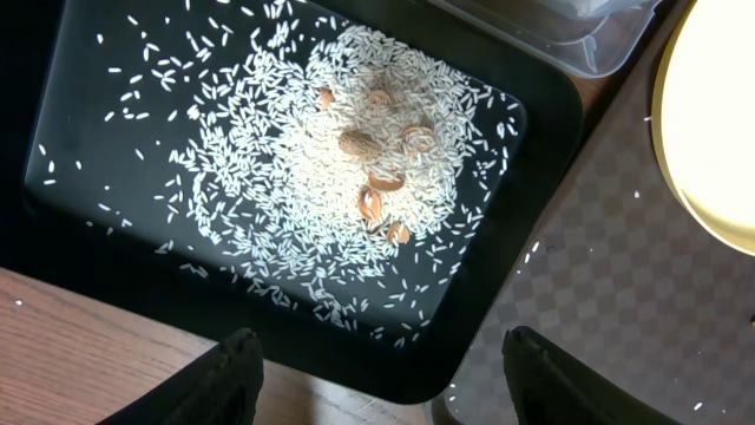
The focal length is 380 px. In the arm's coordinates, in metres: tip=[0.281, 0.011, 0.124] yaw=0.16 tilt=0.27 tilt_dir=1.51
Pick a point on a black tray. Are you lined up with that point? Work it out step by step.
Black tray: at (51, 252)
Where the gripper would land: (365, 227)
Gap right in the picture ≈ -0.164 m
Gap up in the picture ≈ -0.008 m
Picture right, in the arm's axes = (cos(yaw), sin(yaw)) = (cos(0.16), sin(0.16)) = (0.987, 0.159)
Picture up, in the arm's axes = (-sin(yaw), cos(yaw)) = (-0.159, 0.987)
Move = gap right × picture right + gap up × picture up = -0.164 × (0.987, 0.159) + (-0.008) × (-0.159, 0.987) = (-0.161, -0.034) m
Goal = tip + move = (0.281, 0.011) + (-0.161, -0.034) = (0.120, -0.023) m
Length of the move = √((-0.161)² + (-0.034)²) = 0.165 m
Lined up (within 0.02 m)? 0.165 ≥ 0.02, so no
